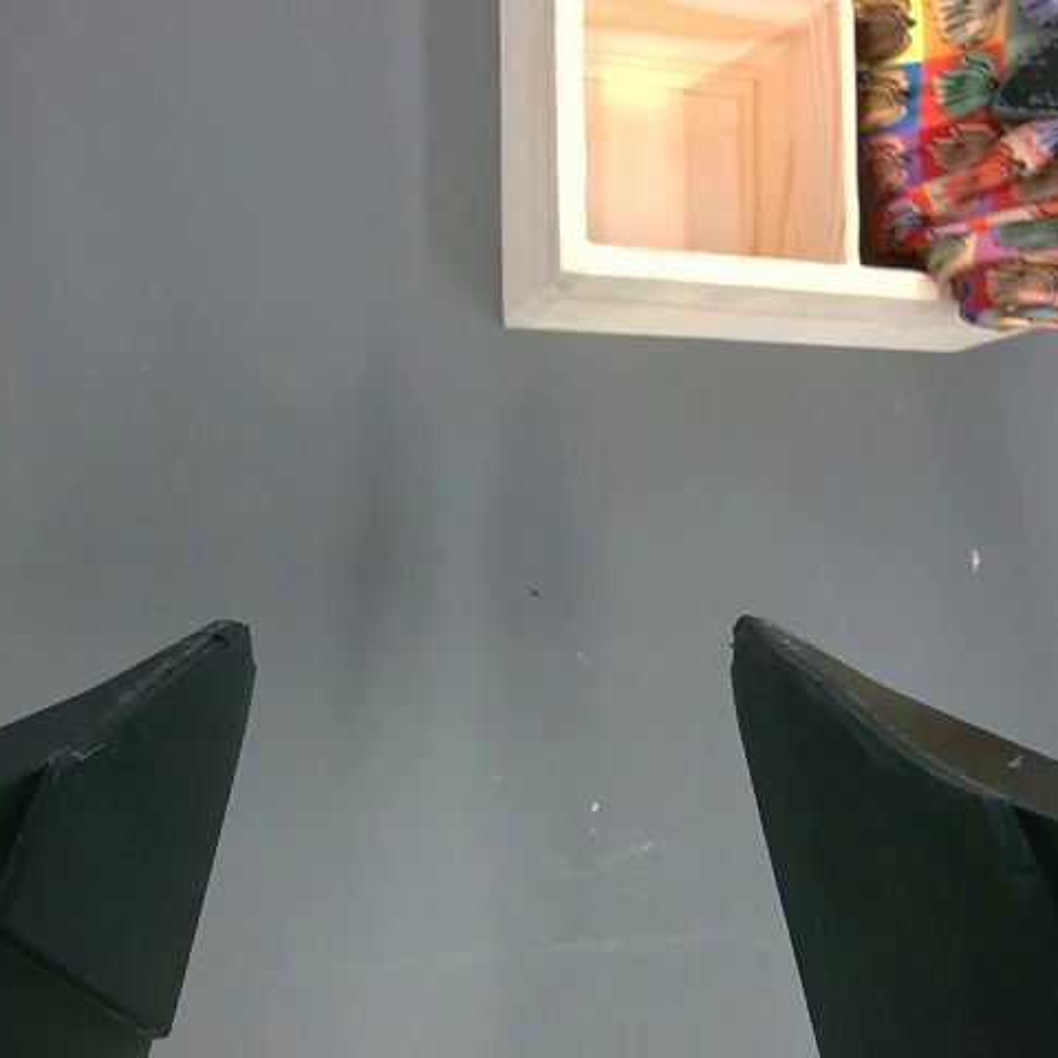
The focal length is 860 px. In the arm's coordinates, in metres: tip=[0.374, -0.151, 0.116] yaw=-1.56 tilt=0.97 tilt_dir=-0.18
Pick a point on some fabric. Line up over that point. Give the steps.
Fabric: at (1041, 219)
Going straight down, the gripper lands at: (402, 624)
Error right in the picture ≈ 0.145 m
Error up in the picture ≈ 0.099 m
Picture right, in the arm's axes = (cos(yaw), sin(yaw)) = (cos(-1.56), sin(-1.56)) = (0.011, -1.000)
Picture up, in the arm's axes = (-sin(yaw), cos(yaw)) = (1.000, 0.011)
Move = error right × picture right + error up × picture up = 0.145 × (0.011, -1.000) + 0.099 × (1.000, 0.011) = (0.101, -0.144) m
Goal = tip + move = (0.374, -0.151) + (0.101, -0.144) = (0.475, -0.295) m
Length of the move = √(0.101² + (-0.144)²) = 0.176 m
Lined up before moving (within 0.02 m)? 0.176 ≥ 0.02, so no
